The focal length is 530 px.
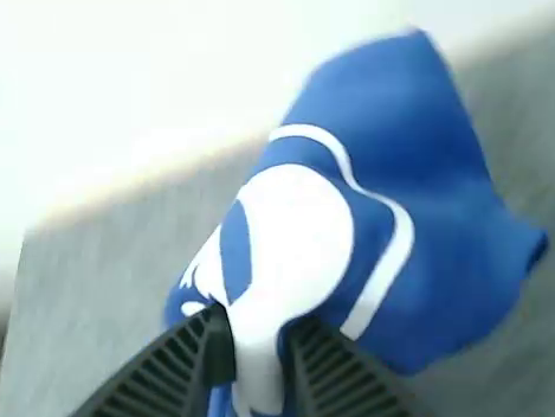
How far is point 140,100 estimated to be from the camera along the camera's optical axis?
41.8 centimetres

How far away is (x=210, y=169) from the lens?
470mm

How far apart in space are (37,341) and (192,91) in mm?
268

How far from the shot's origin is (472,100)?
37.5cm

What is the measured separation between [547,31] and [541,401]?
0.784 ft

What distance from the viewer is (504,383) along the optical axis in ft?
0.964

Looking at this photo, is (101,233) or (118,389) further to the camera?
(101,233)

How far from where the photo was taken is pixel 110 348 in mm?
437

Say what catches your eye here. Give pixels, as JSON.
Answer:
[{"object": "blue shirt", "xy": [401, 175]}]

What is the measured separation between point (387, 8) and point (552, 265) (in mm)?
189

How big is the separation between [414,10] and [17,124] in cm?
32.3

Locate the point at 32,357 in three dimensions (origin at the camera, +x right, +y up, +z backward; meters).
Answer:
(-0.218, -0.133, -0.476)

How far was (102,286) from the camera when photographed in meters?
0.474

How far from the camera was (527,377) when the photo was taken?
290mm

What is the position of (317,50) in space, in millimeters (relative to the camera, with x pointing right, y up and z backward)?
(28, 110, -376)

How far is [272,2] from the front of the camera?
0.344 metres

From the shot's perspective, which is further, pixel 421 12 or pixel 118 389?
pixel 421 12

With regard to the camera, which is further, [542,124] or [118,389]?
[542,124]
